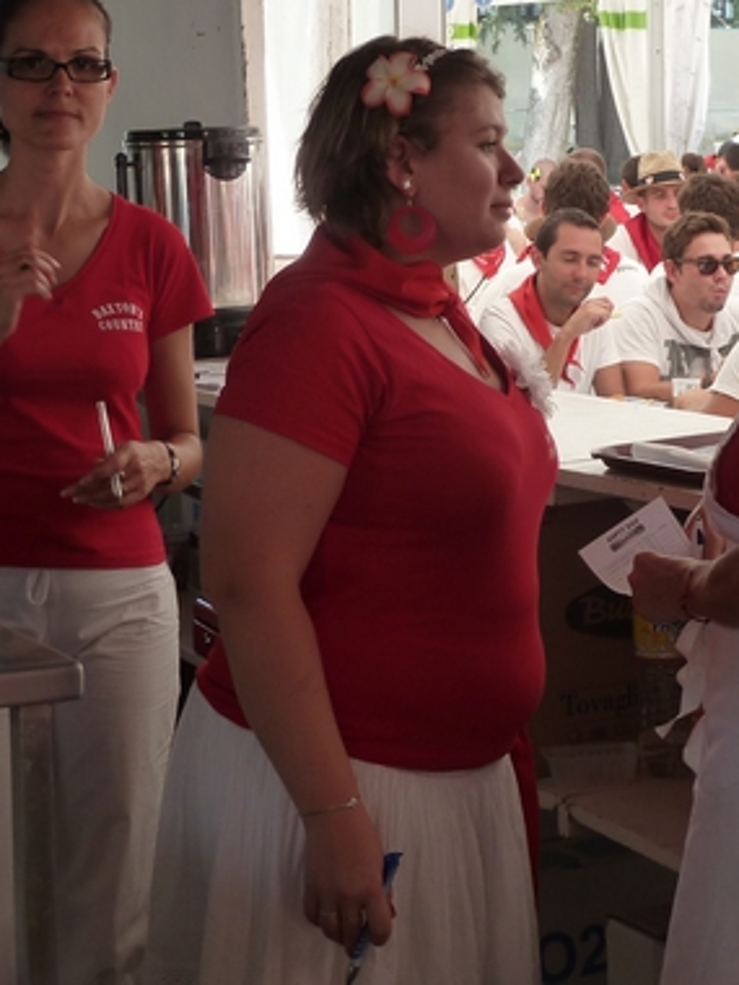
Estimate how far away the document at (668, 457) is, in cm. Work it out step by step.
Edges: (631, 454), (713, 458)
Actual size ~ 11.2 cm
Size in the image = sqrt((713 - 631)**2 + (458 - 454)**2) = 82 px
Focal length ~ 2630 px
Depth = focal length * actual size / size in the image = 2630 * 11.2 / 82 = 359.2 cm
